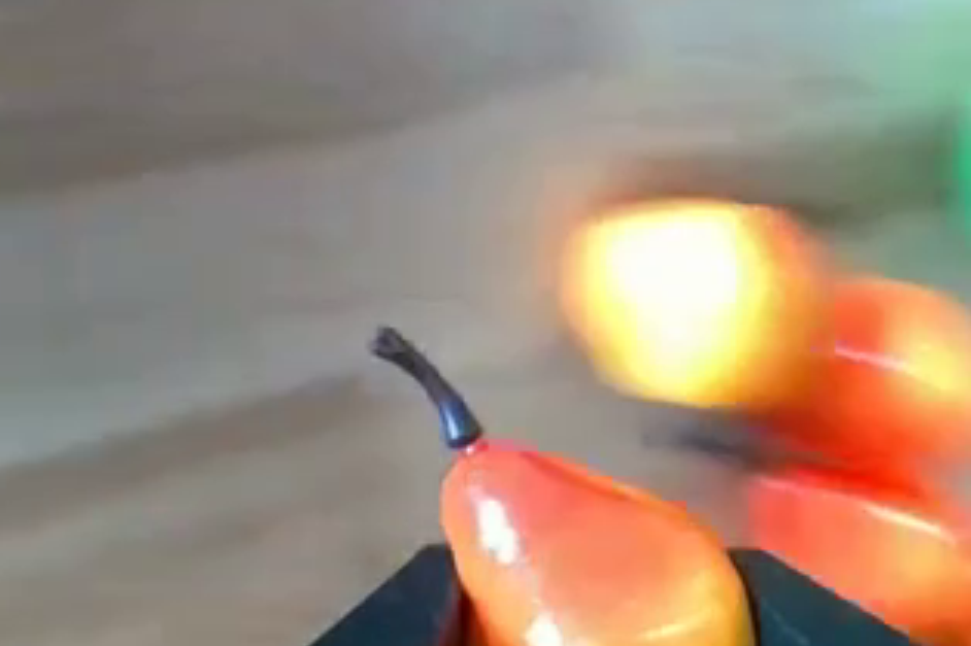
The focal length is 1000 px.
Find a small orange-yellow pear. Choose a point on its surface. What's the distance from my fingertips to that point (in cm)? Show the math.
Where the fingertips would meet: pixel (587, 597), depth: about 11.0 cm
Small orange-yellow pear: pixel (589, 625), depth: about 8.4 cm
Ahead = object depth - fingertip depth = 8.4 - 11.0 = -2.6 cm
Right of the fingertips: about -0.2 cm
Down from the fingertips: about -0.2 cm
Straight-line distance = sqrt(ahead^2 + right^2 + down^2) = sqrt((-2.6)^2 + (-0.2)^2 + (-0.2)^2) = 2.6 cm
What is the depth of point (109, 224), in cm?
12.5
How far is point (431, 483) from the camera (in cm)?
15.8
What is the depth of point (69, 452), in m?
0.13
